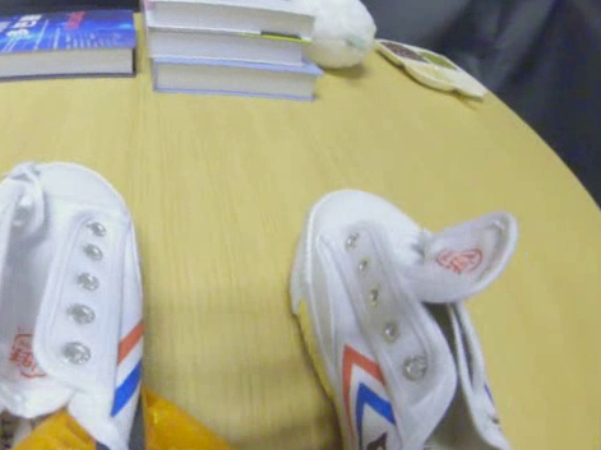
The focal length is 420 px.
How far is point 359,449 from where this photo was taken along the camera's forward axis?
135 mm

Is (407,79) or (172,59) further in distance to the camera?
(407,79)

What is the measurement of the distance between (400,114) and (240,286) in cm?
32.9

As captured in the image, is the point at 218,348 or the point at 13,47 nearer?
the point at 218,348

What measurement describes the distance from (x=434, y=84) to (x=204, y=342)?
530 millimetres

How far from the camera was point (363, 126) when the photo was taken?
1.295 ft

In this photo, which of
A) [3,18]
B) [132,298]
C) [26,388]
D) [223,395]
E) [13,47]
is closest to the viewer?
[26,388]

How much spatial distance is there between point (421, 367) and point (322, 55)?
417 mm

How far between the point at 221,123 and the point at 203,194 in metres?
0.104

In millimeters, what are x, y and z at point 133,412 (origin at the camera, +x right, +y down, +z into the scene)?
(-46, 67, 110)

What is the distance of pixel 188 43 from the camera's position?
33.8 cm

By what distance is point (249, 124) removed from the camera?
0.342 m

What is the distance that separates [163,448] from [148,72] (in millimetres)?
392

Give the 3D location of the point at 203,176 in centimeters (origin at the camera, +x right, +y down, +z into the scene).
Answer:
(-6.4, -3.7, 27.4)

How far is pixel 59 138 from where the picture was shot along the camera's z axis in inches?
10.45

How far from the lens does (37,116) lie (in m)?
0.280

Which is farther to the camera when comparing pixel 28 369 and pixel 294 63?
pixel 294 63

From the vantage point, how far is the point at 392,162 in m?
0.360

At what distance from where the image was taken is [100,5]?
0.588 metres

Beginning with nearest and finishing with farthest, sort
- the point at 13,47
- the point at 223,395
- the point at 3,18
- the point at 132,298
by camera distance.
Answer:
the point at 132,298 → the point at 223,395 → the point at 13,47 → the point at 3,18

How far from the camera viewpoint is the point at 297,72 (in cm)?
38.1

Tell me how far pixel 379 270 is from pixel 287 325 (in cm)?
6.3

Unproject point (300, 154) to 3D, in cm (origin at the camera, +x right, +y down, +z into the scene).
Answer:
(0.2, -6.2, 32.6)
